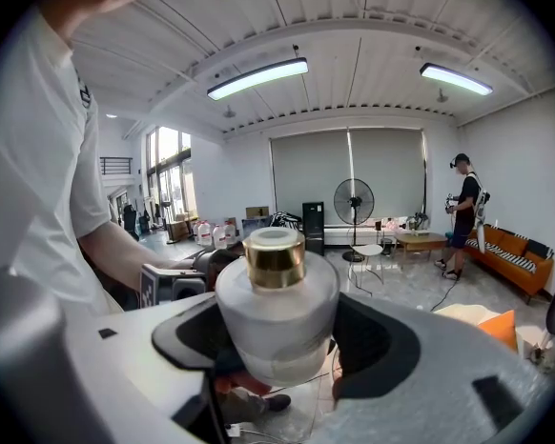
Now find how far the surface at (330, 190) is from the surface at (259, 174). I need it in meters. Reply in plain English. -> A straight line from the surface at (259, 174) to the surface at (330, 190) would be 1.65 m long.
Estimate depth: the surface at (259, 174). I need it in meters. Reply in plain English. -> From the look of it, the surface at (259, 174) is 3.28 m from the camera.
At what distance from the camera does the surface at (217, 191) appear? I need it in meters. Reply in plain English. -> The photo places the surface at (217, 191) at a depth of 3.72 m.
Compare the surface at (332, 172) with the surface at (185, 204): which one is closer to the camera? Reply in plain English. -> Of the surface at (332, 172) and the surface at (185, 204), the shallower in depth is the surface at (332, 172).
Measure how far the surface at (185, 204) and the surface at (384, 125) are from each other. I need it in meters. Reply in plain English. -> As the crow flies, the surface at (185, 204) to the surface at (384, 125) is 6.29 m.
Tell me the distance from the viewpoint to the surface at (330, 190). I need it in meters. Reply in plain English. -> The depth of the surface at (330, 190) is 3.01 m.
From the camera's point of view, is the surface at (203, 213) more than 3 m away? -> Yes.
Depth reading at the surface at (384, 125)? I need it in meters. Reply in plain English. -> The distance between the lens and the surface at (384, 125) is 2.31 m.
